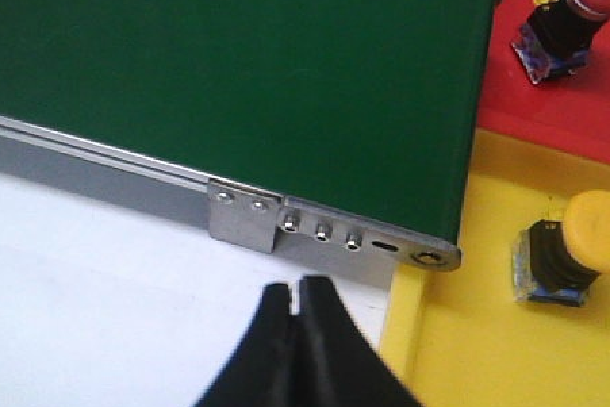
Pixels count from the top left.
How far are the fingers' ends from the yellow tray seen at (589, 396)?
26.5 centimetres from the fingertips.
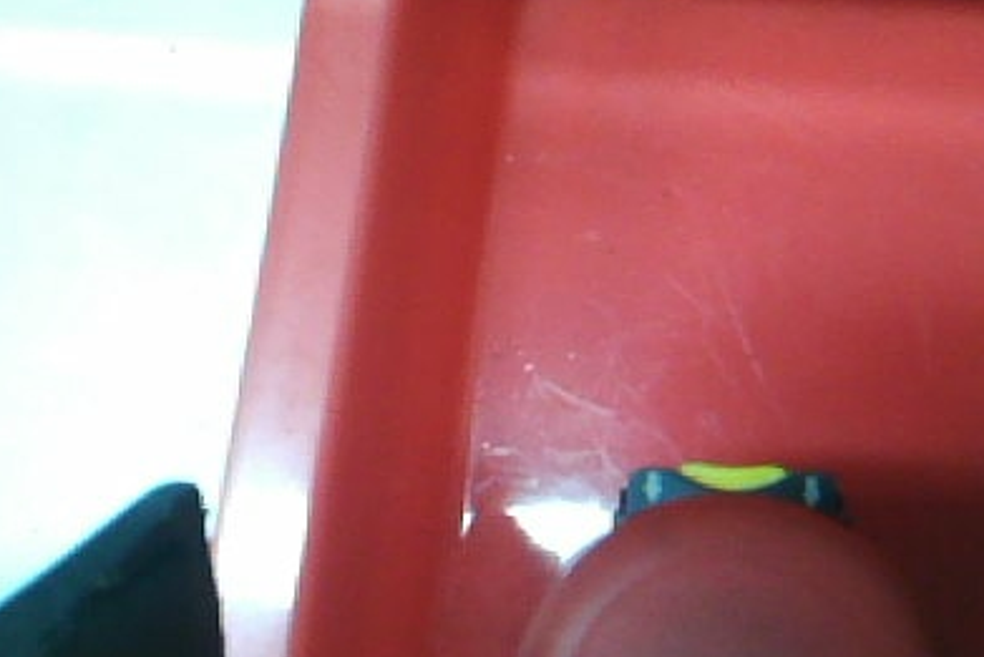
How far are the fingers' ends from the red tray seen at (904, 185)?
8.8 centimetres from the fingertips.
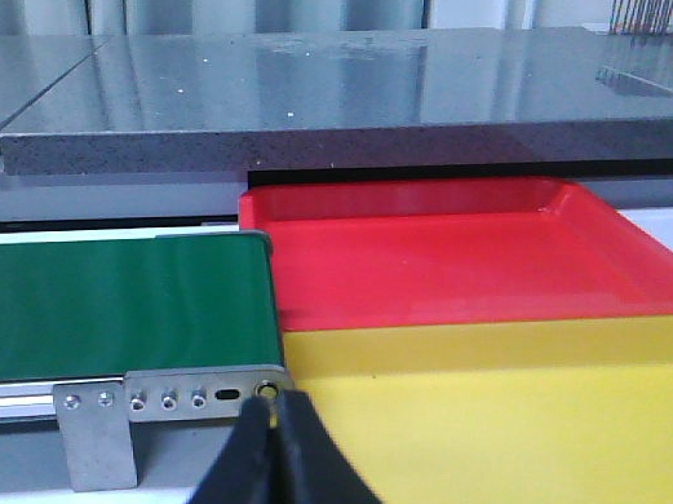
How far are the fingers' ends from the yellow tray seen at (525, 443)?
27.8 centimetres from the fingertips.
